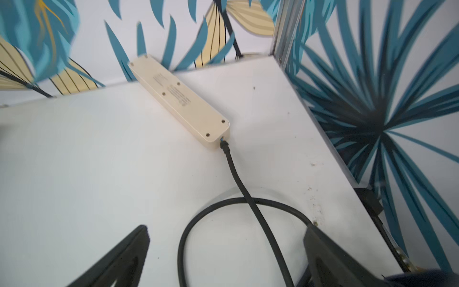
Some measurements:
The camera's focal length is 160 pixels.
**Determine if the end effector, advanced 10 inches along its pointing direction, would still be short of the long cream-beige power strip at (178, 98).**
No.

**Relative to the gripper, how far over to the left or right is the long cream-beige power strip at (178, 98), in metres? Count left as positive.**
+0.083

